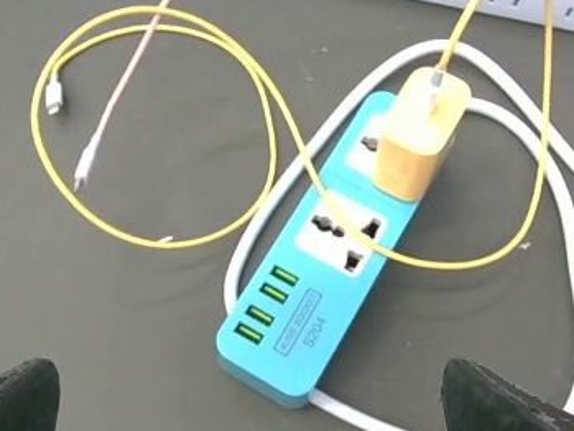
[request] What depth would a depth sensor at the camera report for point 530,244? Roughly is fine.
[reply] 34 centimeters
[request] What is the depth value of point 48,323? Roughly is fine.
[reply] 32 centimeters
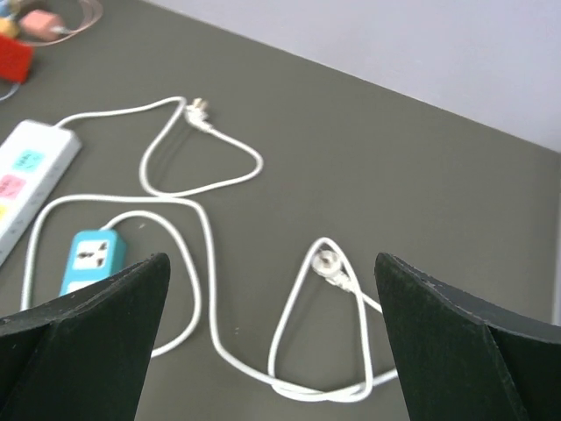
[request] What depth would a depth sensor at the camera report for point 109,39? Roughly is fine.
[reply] 60 centimeters
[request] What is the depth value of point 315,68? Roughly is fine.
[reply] 60 centimeters
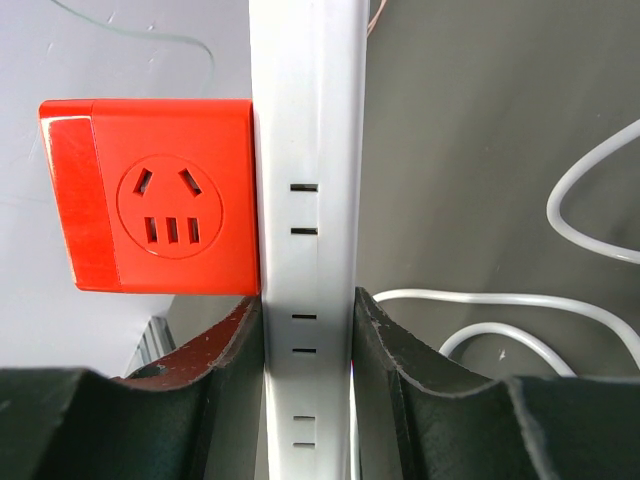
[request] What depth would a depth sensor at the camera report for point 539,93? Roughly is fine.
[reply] 29 centimeters
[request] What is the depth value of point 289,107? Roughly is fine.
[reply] 10 centimeters
